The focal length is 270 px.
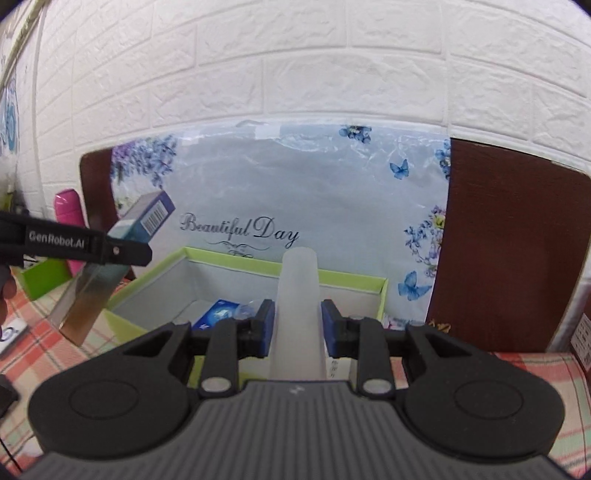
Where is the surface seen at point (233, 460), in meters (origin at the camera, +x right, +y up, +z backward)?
(-0.011, -0.037, -0.035)

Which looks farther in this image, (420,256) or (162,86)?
(162,86)

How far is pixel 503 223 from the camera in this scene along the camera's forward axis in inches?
8.71

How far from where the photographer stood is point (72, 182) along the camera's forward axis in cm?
48.4

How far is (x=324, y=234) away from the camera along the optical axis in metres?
0.293

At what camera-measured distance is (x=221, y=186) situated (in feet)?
1.033

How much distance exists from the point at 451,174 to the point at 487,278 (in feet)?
0.403

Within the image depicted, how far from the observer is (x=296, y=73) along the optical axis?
10.22 inches

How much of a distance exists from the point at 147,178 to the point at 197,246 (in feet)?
0.419

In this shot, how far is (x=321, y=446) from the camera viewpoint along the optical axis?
0.039m

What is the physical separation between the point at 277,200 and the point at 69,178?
569 millimetres

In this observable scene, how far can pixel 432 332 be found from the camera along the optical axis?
81mm

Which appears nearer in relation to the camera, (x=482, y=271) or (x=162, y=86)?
(x=482, y=271)

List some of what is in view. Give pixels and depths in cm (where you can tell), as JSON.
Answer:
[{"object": "frosted white plastic tube", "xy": [298, 310], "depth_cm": 13.3}, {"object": "dark brown board", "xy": [509, 251], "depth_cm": 22.7}, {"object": "white brick-pattern wall", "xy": [295, 66], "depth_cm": 25.7}, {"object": "small blue packet", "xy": [215, 314]}]

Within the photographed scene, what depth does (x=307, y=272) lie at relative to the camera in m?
0.156

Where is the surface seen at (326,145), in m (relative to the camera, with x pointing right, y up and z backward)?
(0.030, 0.093, -0.259)

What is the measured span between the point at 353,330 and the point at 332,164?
0.198 m

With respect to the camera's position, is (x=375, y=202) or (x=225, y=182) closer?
(x=375, y=202)
